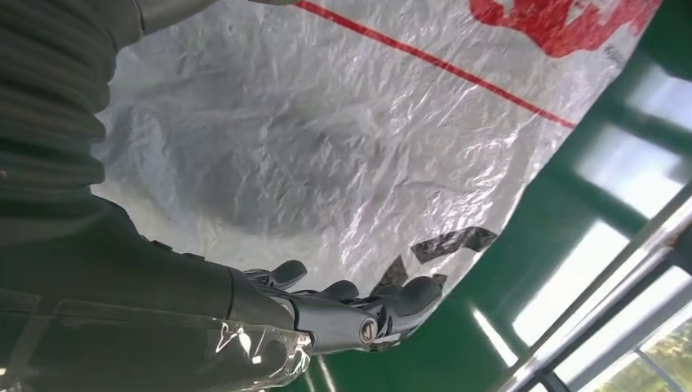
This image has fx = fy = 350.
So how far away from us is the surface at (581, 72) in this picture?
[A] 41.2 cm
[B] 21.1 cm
[B]
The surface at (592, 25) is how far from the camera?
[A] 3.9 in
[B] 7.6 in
[B]
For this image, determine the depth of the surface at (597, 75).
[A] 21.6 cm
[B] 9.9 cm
[A]
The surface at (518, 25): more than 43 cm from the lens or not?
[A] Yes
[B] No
[B]
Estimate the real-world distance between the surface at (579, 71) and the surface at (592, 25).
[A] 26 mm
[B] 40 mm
[A]
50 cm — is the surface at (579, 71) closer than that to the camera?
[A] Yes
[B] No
[A]
